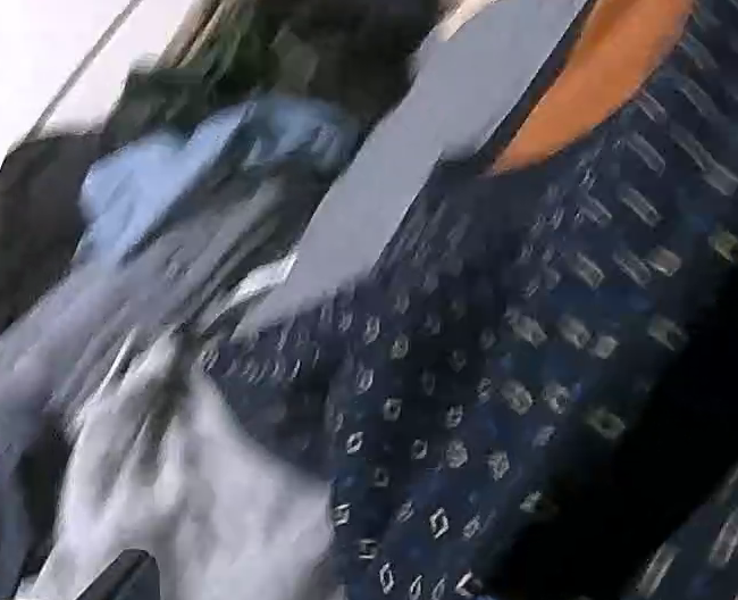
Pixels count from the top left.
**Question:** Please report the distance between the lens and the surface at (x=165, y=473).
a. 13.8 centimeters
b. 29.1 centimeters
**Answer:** b

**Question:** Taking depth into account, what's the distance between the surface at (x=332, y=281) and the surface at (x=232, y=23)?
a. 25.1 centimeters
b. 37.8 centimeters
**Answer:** b

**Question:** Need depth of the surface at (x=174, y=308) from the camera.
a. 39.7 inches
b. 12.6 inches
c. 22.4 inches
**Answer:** c

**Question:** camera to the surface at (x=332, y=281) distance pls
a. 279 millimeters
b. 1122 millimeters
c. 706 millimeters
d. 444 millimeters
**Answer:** d

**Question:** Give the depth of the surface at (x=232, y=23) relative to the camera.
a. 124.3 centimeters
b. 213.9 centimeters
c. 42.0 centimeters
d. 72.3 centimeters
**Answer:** d

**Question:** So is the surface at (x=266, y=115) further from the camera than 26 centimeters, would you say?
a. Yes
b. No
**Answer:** a

